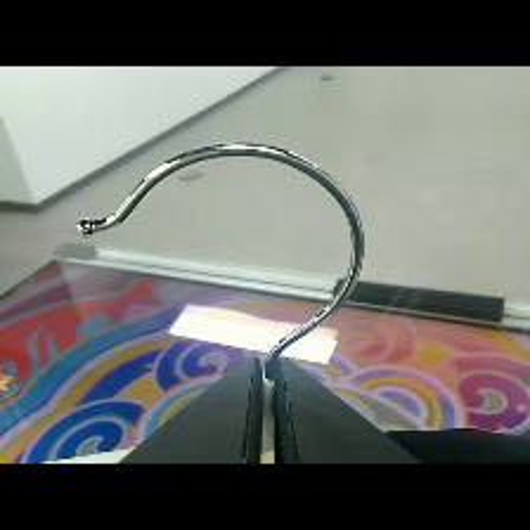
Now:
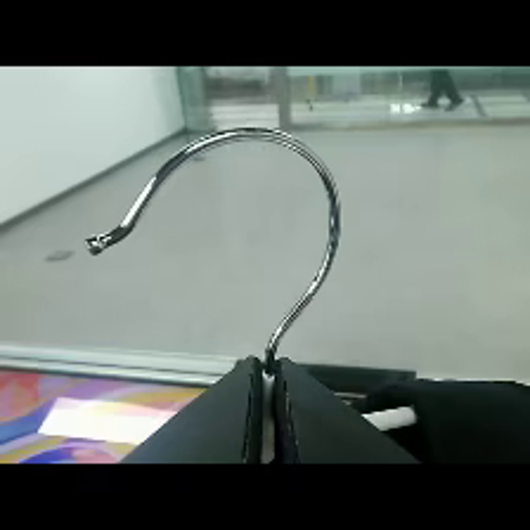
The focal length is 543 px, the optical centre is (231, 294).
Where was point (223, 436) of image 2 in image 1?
on the gripper
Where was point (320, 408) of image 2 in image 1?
on the gripper
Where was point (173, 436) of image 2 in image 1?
on the gripper
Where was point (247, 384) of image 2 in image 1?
on the gripper
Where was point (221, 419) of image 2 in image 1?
on the gripper
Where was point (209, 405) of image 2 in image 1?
on the gripper
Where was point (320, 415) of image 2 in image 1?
on the gripper
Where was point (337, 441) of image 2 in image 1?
on the gripper
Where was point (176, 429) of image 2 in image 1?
on the gripper
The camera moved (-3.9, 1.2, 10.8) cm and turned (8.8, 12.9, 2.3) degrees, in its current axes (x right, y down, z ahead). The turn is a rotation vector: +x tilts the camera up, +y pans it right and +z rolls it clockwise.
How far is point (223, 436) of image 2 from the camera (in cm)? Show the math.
Match in image 1: it moves with the camera, so can't triangulate
Depth ≈ 11.0 cm
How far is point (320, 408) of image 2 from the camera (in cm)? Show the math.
Match in image 1: it moves with the camera, so can't triangulate
Depth ≈ 12.7 cm
